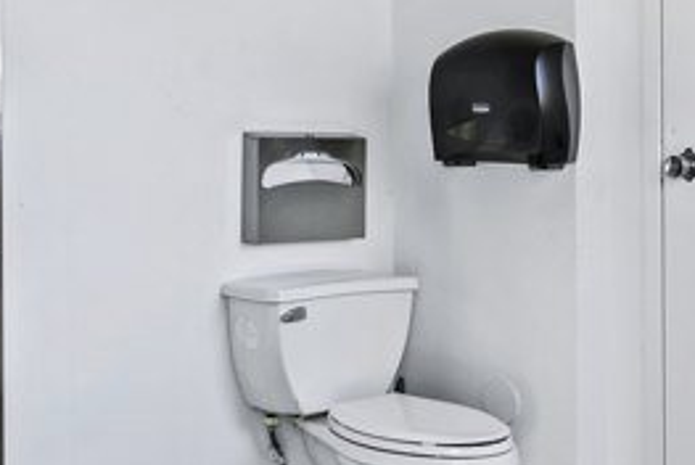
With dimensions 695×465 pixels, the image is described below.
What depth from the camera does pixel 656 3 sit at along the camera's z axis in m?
2.91

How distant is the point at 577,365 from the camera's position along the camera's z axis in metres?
2.98

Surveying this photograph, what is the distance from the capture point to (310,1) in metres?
3.15

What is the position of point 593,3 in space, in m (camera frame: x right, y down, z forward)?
(0.65, -0.61, 2.97)

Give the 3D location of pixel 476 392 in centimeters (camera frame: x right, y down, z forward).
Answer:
(36, 45, 322)

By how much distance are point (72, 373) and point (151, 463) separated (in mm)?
355

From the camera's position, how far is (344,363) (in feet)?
9.93

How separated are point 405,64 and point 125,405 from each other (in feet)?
4.40

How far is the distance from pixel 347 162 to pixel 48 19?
106 centimetres

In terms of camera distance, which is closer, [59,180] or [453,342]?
[59,180]

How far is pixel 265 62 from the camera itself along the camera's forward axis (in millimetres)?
3056

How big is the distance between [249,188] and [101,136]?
0.48m

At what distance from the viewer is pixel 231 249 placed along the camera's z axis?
3003 millimetres

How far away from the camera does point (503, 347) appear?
3.16 metres

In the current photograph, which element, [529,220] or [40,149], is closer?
[40,149]

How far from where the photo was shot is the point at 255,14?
3.02 m

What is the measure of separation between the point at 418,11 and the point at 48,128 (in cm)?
125

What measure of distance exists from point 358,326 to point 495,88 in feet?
2.46

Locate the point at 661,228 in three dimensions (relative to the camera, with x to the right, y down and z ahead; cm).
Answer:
(80, -2, 296)

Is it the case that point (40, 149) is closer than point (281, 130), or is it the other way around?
point (40, 149)

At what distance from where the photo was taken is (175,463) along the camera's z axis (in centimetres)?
291
